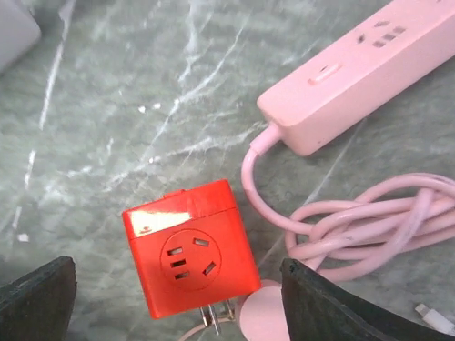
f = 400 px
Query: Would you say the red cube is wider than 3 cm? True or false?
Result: True.
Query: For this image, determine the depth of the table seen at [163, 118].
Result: 26.6 cm.
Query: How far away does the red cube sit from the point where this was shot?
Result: 19.9 cm.
